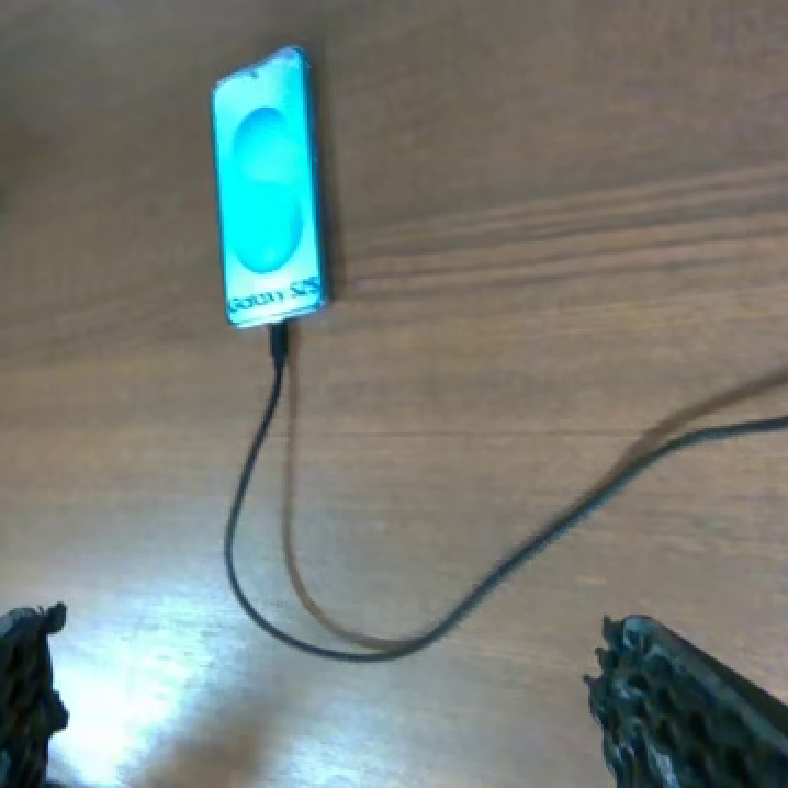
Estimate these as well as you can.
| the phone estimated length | 15 centimetres |
